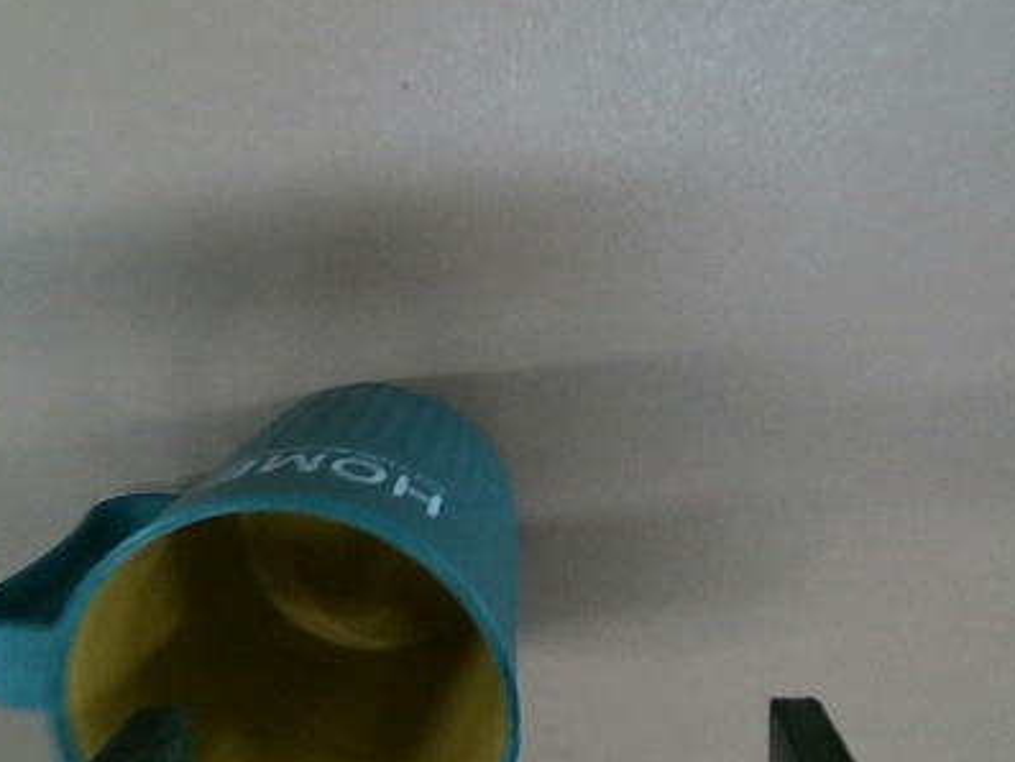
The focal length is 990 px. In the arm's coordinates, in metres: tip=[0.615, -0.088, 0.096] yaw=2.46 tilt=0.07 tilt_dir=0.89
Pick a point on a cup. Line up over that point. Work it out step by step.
Cup: at (315, 599)
Going straight down, the gripper lands at: (484, 678)
Gap right in the image ≈ -0.052 m
Gap up in the image ≈ -0.024 m (as if seen from straight overhead; perspective puts the point's pixel above the landing spot)
Image right, in the arm's axes = (cos(yaw), sin(yaw)) = (cos(2.46), sin(2.46)) = (-0.777, 0.630)
Image up, in the arm's axes = (-sin(yaw), cos(yaw)) = (-0.630, -0.777)
Move = gap right × image right + gap up × image up = -0.052 × (-0.777, 0.630) + (-0.024) × (-0.630, -0.777) = (0.056, -0.014) m
Goal = tip + move = (0.615, -0.088) + (0.056, -0.014) = (0.671, -0.102) m
Length of the move = √(0.056² + (-0.014)²) = 0.058 m
Lined up before the move (within 0.02 m)? 0.058 ≥ 0.02, so no
